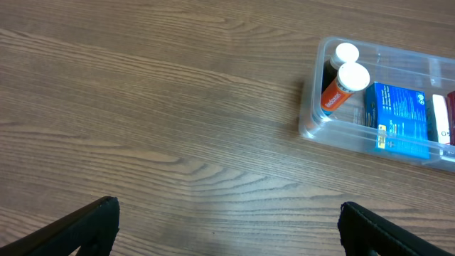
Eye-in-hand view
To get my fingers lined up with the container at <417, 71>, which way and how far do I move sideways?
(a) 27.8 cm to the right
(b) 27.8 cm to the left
a
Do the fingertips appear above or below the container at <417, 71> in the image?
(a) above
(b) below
b
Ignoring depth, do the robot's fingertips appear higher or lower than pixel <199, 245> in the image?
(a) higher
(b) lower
a
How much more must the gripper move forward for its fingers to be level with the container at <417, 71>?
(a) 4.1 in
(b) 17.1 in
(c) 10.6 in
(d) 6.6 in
c
